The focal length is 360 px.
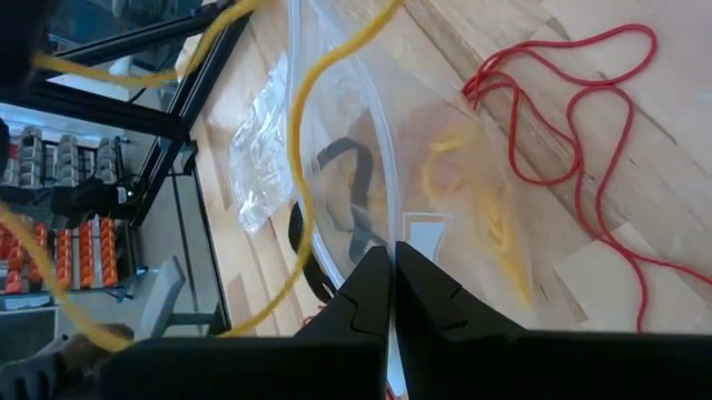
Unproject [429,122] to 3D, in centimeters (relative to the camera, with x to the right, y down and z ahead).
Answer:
(5.5, -5.5, 25.8)

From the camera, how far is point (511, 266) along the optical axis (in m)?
0.218

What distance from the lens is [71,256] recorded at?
3.106 meters

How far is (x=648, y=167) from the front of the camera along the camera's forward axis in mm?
176

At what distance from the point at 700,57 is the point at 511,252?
12.9cm

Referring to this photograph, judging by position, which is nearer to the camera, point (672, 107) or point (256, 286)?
point (672, 107)

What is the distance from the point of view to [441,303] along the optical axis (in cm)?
6.8

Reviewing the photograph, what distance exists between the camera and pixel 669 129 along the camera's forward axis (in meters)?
0.172

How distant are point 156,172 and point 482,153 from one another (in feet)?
2.084

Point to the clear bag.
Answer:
(346, 145)

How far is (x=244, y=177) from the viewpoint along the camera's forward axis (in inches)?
18.28

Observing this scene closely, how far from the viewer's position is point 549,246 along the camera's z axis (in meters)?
0.204

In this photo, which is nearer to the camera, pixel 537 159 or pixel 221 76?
pixel 537 159

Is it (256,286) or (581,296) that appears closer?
(581,296)

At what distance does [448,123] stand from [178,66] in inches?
24.87

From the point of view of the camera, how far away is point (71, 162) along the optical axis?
3.497m

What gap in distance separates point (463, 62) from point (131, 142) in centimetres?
426.5

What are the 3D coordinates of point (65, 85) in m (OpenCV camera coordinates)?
(-0.400, -0.160, 0.497)
